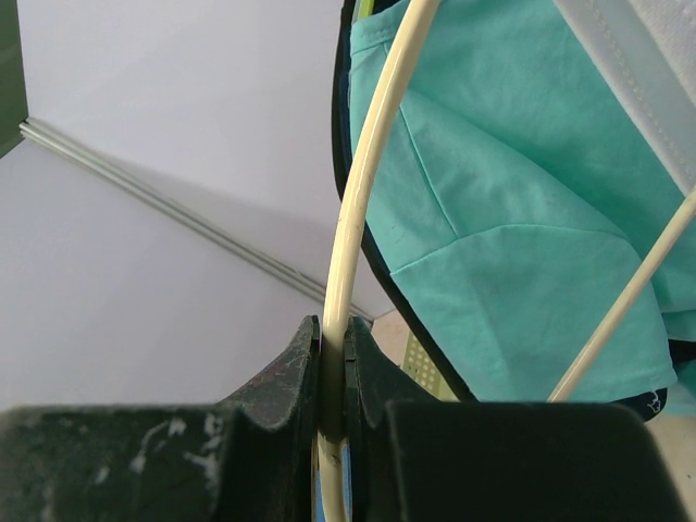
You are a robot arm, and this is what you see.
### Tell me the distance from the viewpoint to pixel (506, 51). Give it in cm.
23.9 cm

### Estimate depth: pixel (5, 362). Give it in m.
0.783 m

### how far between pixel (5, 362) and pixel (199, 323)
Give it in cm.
35.6 cm

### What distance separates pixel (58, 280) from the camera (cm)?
87.6 cm

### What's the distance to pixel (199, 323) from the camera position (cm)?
97.7 cm

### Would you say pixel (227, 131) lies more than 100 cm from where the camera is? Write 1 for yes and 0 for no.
0

